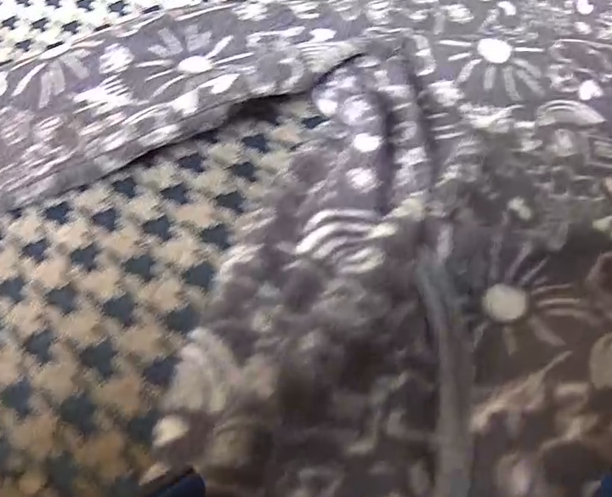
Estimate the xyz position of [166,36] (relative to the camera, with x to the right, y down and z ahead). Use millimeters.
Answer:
(-75, -111, 314)

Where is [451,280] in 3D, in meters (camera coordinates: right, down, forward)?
(0.049, 0.011, 0.211)

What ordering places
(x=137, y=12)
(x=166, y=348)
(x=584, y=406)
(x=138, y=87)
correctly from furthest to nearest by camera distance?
(x=137, y=12)
(x=138, y=87)
(x=166, y=348)
(x=584, y=406)

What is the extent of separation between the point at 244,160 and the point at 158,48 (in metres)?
0.09

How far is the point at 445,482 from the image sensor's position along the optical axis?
0.532ft

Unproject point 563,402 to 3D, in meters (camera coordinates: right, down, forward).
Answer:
(0.074, 0.044, 0.169)

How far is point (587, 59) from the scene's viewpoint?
0.33m

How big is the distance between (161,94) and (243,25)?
0.06 m

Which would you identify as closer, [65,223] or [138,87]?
[65,223]

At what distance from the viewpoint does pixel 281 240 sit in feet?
0.77

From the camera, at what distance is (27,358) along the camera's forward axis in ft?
0.67

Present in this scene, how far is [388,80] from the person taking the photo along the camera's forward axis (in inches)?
11.65

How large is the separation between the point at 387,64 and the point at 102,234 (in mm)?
155

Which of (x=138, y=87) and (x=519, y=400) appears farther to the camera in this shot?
(x=138, y=87)

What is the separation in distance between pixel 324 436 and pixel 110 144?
15.2cm

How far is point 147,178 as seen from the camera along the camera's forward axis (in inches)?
10.83

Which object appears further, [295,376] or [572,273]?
[572,273]

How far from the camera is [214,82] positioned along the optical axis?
265 millimetres

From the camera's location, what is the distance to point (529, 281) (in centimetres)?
21.8

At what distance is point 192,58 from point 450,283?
0.617 ft

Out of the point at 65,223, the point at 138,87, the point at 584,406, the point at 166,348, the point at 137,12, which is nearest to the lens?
the point at 584,406

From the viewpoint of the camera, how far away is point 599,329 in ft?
0.63

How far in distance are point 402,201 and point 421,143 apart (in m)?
0.06
